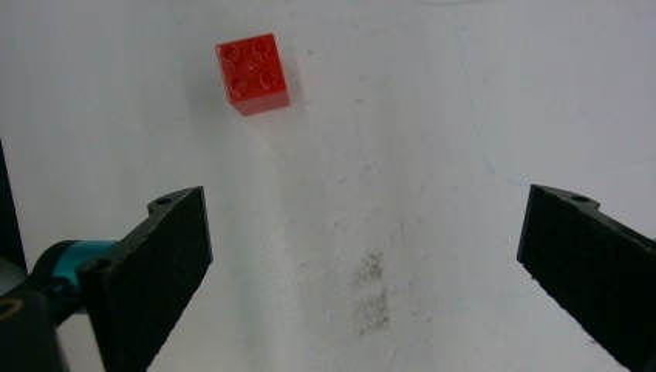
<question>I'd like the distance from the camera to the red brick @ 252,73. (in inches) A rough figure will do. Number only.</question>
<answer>7</answer>
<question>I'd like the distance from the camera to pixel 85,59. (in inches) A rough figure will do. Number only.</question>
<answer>8</answer>
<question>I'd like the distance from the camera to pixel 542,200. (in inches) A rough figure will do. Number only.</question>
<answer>4</answer>
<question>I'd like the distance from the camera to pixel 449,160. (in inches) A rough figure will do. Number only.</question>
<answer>9</answer>
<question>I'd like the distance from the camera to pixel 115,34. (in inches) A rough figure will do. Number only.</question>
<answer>8</answer>
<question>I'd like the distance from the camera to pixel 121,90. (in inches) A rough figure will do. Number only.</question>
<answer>8</answer>
